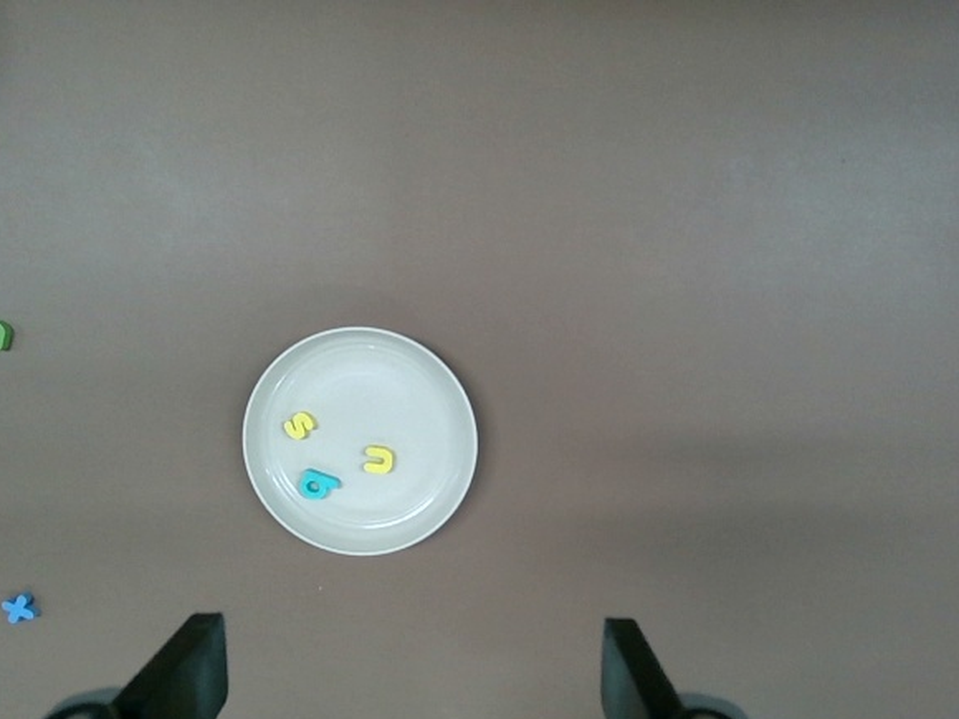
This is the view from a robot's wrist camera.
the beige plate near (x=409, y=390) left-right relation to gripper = left
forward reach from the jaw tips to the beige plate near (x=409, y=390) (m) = 0.394
